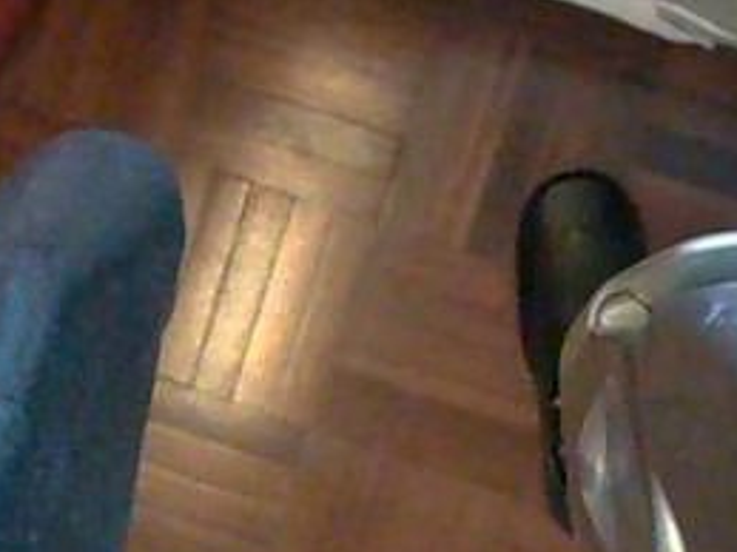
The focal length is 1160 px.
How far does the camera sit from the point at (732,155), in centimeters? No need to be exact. The camera is 62 centimeters from the point at (732,155).
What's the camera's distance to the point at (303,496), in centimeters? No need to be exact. The depth is 68 centimeters.
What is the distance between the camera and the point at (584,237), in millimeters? About 612 millimeters from the camera.
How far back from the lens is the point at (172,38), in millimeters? Depth: 660 millimeters.
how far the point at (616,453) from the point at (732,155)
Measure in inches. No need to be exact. 13 inches or so.
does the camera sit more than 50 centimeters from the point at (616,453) No
